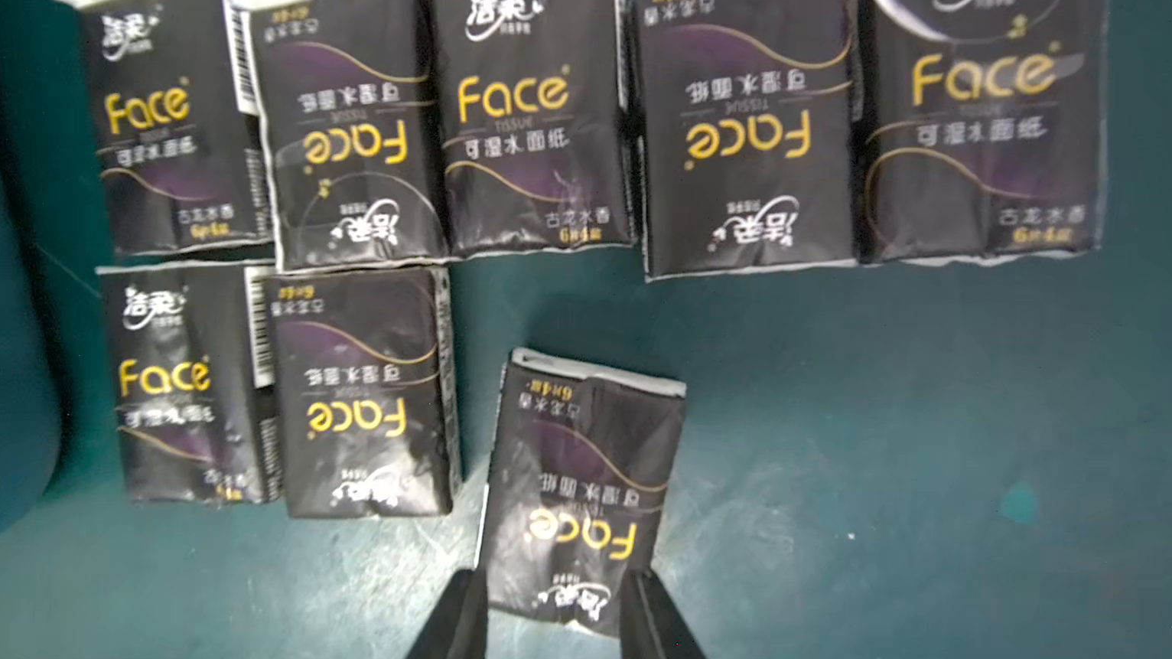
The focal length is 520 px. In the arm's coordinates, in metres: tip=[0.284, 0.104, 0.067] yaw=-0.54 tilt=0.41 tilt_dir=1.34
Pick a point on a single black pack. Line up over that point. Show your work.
Single black pack: pixel (579, 492)
Going straight down, the gripper lands at: (554, 519)
Gap right in the image ≈ 0.007 m
Gap up in the image ≈ 0.006 m
Image right, in the arm's axes = (cos(yaw), sin(yaw)) = (cos(-0.54), sin(-0.54)) = (0.858, -0.514)
Image up, in the arm's axes = (-sin(yaw), cos(yaw)) = (0.514, 0.858)
Move = gap right × image right + gap up × image up = 0.007 × (0.858, -0.514) + 0.006 × (0.514, 0.858) = (0.009, 0.002) m
New position = tip + move = (0.284, 0.104) + (0.009, 0.002) = (0.293, 0.106) m
Distance to move = √(0.009² + 0.002²) = 0.009 m
Lined up already (within 0.02 m)? 0.009 < 0.02, so yes
